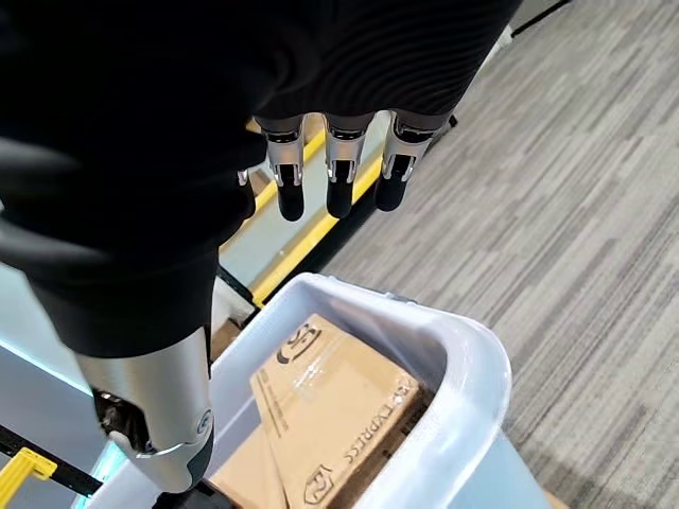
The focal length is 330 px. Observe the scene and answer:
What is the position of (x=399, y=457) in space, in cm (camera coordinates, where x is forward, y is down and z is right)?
(15.8, 8.8, 3.6)

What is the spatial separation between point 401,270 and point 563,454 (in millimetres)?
746

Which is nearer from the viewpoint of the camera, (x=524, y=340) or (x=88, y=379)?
(x=88, y=379)

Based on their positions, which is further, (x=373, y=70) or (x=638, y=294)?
(x=638, y=294)

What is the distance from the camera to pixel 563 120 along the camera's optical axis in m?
1.086

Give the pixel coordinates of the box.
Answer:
[467, 371]

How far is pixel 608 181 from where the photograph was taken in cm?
78.0

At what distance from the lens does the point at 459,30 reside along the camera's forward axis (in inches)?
2.70

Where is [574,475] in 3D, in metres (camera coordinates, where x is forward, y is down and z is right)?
(0.461, 0.283, 0.347)

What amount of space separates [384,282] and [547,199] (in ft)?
1.780

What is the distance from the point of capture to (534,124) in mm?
1210

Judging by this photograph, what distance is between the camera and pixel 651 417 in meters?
0.441

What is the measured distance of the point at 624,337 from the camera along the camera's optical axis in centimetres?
53.3

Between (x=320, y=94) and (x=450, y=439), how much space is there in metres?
0.149

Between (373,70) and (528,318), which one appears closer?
(373,70)

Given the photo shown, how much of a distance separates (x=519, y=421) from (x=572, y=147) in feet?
2.689

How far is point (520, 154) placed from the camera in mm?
1140

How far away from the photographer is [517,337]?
2.224 ft
